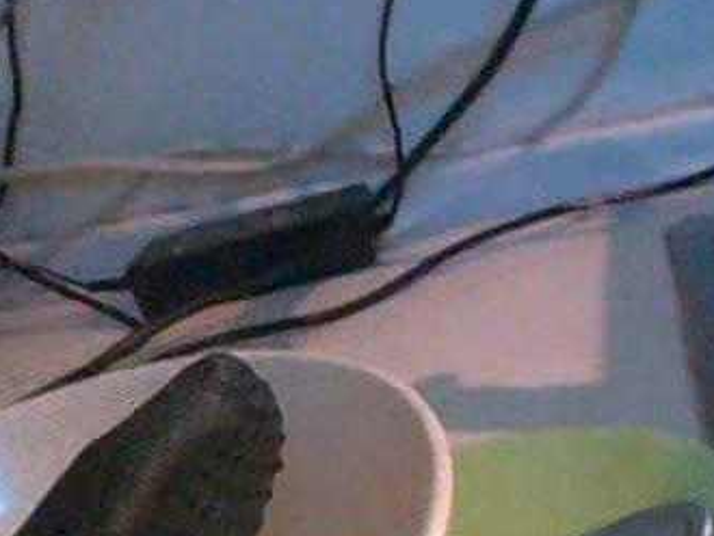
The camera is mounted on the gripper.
The camera sees the point at x=150, y=128 at a depth of 19.9 in.
The z-distance from the camera to the point at x=429, y=418 is 6.1 in.
For the point at x=202, y=336 versus the point at x=645, y=374, the deeper object is the point at x=202, y=336.
The range from the camera to the point at x=14, y=346 is 19.6 in.
The point at x=682, y=63 lies at roughly 16.7 in from the camera.
